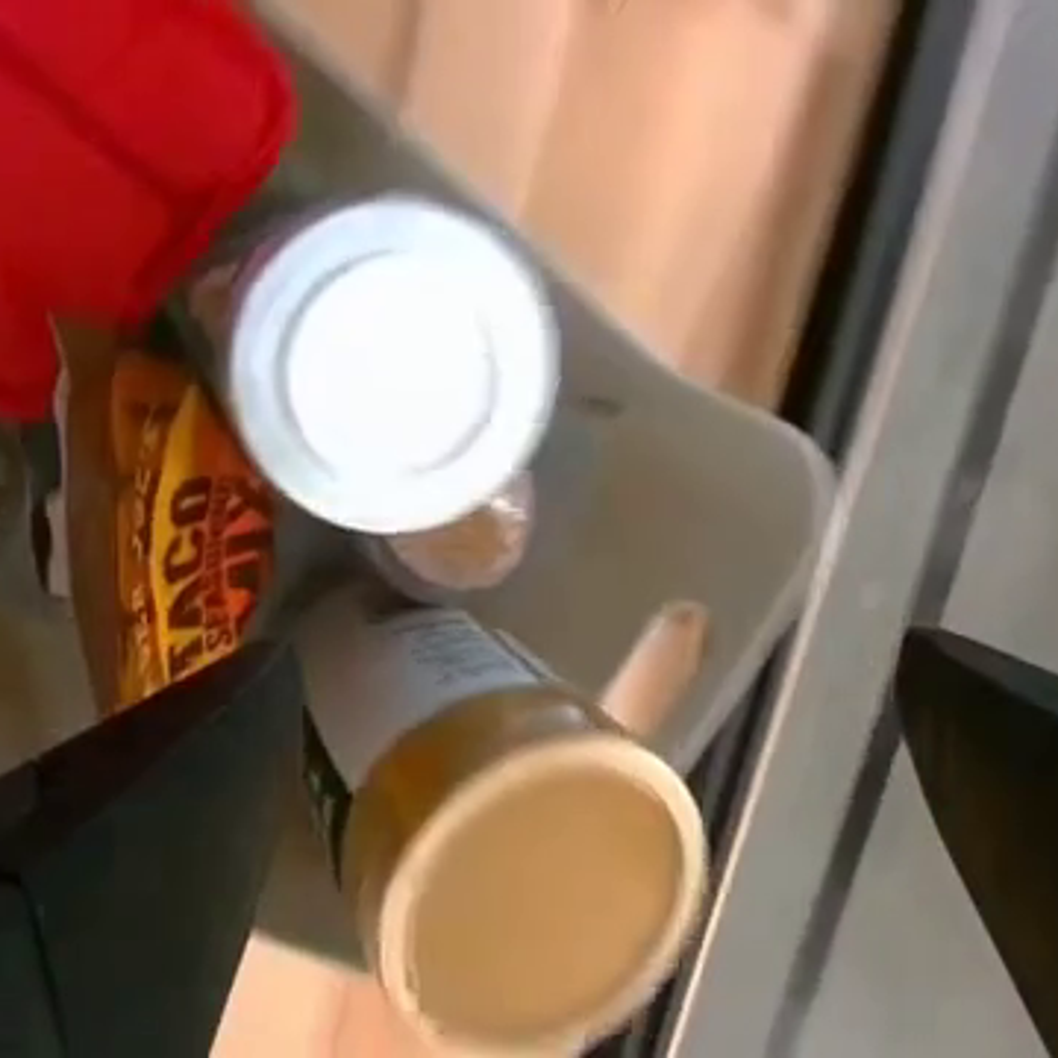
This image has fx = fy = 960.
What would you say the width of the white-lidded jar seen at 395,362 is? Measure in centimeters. 4.6 centimeters
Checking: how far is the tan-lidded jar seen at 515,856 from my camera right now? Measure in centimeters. 14.8 centimeters
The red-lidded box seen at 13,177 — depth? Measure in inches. 4.9 inches
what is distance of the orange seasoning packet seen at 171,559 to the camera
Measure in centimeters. 14.2 centimeters
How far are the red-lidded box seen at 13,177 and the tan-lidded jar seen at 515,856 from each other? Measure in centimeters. 11.9 centimeters
